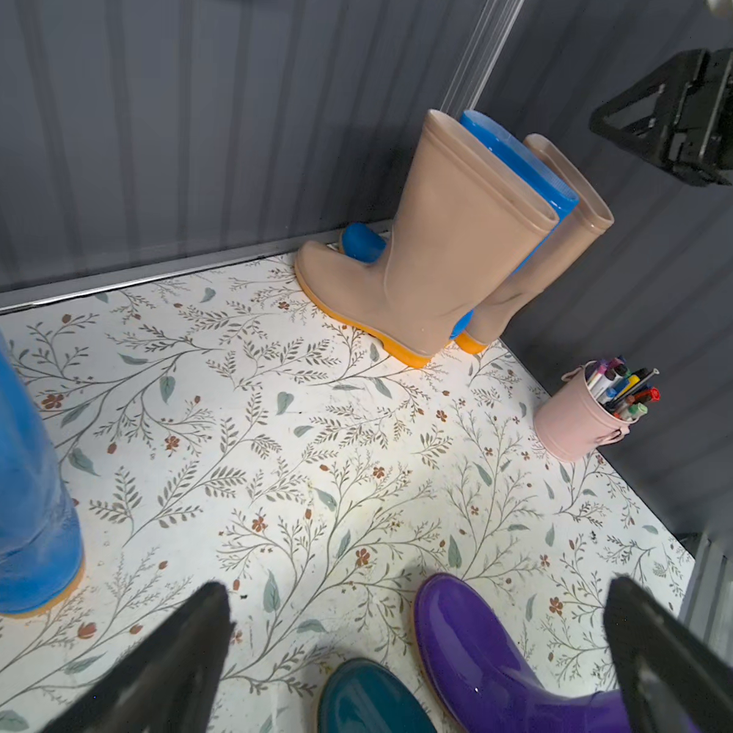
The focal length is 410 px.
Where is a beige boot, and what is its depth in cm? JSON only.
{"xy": [473, 220], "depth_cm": 43.2}
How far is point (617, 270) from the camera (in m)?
0.607
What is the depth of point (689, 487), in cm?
64.2
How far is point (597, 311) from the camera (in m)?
0.648
